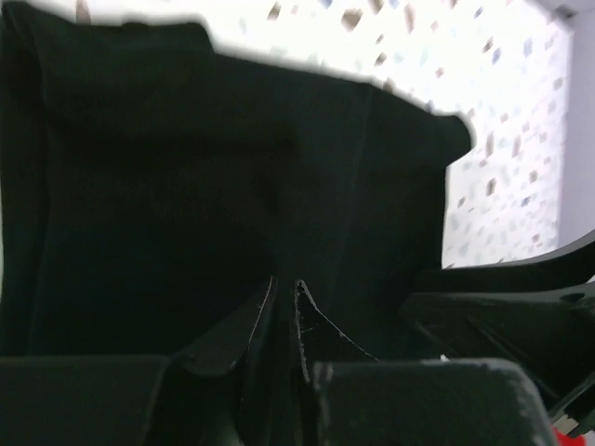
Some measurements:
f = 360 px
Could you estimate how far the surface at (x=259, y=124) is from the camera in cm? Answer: 13.8 cm.
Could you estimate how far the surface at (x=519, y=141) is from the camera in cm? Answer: 42.7 cm.
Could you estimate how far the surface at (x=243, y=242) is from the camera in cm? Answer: 16.0 cm.
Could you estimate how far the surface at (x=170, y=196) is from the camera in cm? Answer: 13.9 cm.
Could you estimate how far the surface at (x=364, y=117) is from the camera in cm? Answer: 18.5 cm.
